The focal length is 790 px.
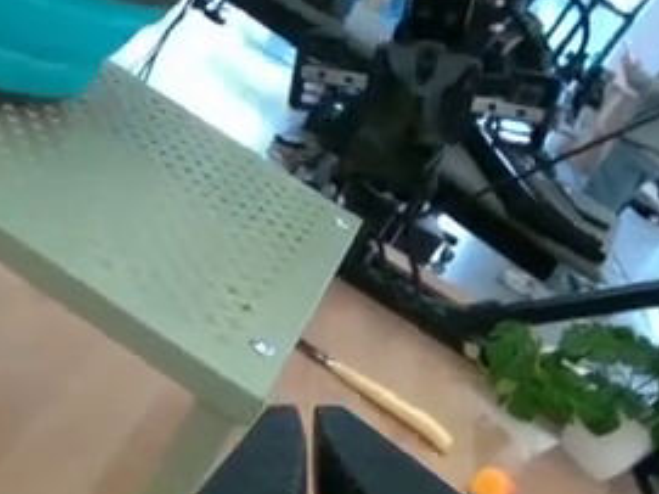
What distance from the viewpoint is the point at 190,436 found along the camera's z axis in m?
0.261

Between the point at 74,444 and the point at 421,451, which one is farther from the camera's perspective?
the point at 421,451

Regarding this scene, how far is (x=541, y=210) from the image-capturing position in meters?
1.149

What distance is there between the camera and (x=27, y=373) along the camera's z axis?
421 mm

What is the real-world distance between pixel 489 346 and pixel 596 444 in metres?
0.125

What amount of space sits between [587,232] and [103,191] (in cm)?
95.9

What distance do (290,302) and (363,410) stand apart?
0.990 ft

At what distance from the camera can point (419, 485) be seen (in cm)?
8.0

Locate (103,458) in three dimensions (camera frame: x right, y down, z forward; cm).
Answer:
(-12.0, 11.2, 40.1)

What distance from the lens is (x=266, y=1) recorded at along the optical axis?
1.234 metres

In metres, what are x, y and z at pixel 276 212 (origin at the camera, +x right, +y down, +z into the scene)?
(-0.027, -0.017, 0.392)

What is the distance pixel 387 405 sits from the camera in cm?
61.1

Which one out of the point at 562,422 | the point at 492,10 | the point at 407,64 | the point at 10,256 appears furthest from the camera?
the point at 562,422

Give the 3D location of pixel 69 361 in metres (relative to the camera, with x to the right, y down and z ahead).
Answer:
(-0.155, 0.068, 0.450)

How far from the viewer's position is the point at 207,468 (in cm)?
26.5

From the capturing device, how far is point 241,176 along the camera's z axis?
40.6cm

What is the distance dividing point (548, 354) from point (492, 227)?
44.1cm

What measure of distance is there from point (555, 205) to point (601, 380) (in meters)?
0.478

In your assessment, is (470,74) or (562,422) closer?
(470,74)

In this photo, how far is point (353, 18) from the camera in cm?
132.2

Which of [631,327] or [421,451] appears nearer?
[421,451]

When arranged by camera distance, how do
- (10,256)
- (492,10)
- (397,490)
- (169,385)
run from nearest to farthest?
(397,490) → (10,256) → (169,385) → (492,10)

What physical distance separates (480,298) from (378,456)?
35.63 inches
